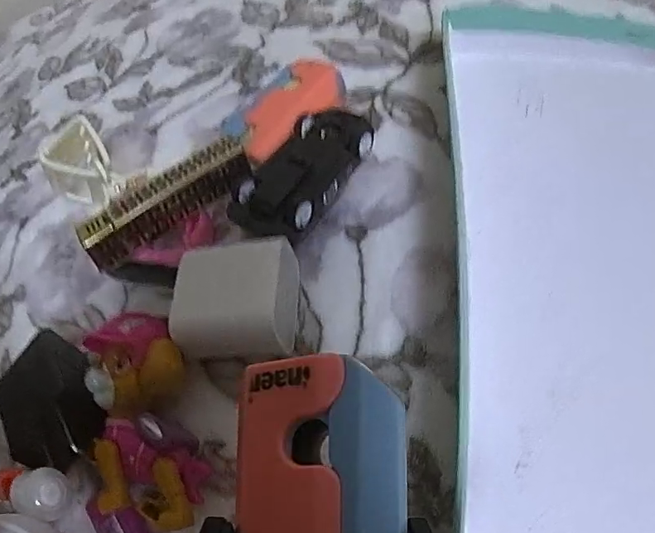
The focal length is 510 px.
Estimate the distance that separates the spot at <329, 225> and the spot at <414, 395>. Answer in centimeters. 8.5 centimeters
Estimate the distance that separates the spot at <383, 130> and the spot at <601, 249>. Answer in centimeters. 11.6 centimeters
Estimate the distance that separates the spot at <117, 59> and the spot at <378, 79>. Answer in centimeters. 22.1 centimeters
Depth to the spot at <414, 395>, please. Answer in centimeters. 17.5 centimeters
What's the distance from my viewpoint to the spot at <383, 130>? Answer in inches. 9.7 inches
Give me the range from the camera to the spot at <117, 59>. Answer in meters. 0.361 meters
